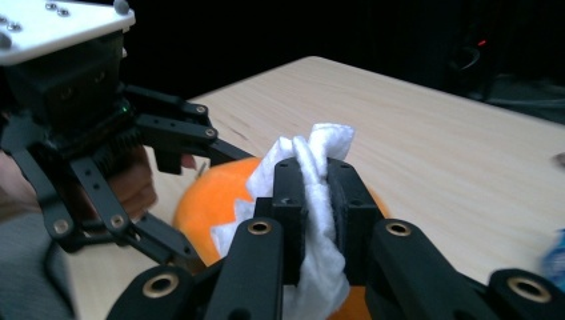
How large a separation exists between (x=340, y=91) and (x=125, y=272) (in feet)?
1.48

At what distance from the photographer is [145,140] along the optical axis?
7.28 inches

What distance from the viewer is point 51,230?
0.13m

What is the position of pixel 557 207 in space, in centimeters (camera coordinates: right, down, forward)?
(28.8, 5.0, 30.1)

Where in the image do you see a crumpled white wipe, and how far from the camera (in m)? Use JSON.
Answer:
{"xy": [320, 154], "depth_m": 0.113}

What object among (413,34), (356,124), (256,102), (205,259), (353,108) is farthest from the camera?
(413,34)

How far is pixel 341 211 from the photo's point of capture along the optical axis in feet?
0.26

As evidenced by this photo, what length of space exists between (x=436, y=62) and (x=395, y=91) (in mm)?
1095

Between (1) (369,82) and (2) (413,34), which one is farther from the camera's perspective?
(2) (413,34)

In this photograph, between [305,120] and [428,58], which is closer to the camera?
[305,120]

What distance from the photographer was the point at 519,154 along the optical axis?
0.37m

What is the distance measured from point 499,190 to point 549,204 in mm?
45

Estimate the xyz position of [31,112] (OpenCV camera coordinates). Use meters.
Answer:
(-0.135, -0.025, 0.155)

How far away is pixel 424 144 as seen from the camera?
404mm

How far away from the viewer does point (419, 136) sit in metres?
0.42

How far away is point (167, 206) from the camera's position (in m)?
0.35

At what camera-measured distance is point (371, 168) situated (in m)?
0.37

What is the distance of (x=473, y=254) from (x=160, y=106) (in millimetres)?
296
